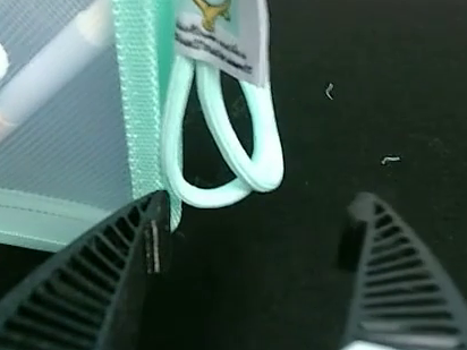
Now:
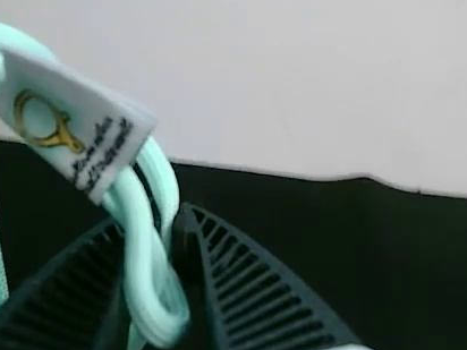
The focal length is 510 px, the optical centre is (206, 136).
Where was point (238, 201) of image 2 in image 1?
[395, 11]
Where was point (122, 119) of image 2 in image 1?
moved
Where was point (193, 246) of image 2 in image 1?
on the gripper
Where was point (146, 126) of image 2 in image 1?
moved
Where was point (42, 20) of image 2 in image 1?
out of view
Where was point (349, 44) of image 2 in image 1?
out of view
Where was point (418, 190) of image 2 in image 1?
out of view
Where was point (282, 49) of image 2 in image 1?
out of view
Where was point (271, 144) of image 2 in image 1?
out of view
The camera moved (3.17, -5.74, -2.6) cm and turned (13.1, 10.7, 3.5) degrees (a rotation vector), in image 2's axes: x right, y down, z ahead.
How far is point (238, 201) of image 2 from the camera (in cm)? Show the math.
Match in image 1: (395, 11)
Lens distortion: small
With the camera's turn undone = (395, 11) rotated by (-13.1, -10.7, -3.5) degrees = (285, 126)
Parallax in y = 126 - 201 = -75 px
Pixels from centre = 126 - 136 = -10 px
Depth = (focal length * move down - pixels from centre * move ahead) / parallax = (510 * (-5.74) - (-10) * (-2.6)) / (-75) = (-2927.4 - 26) / (-75) = -2953.4 / (-75) = 39.4 cm
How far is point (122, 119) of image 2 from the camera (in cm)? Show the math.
Match in image 1: it moved, so can't triangulate
Depth ≈ 9.5 cm
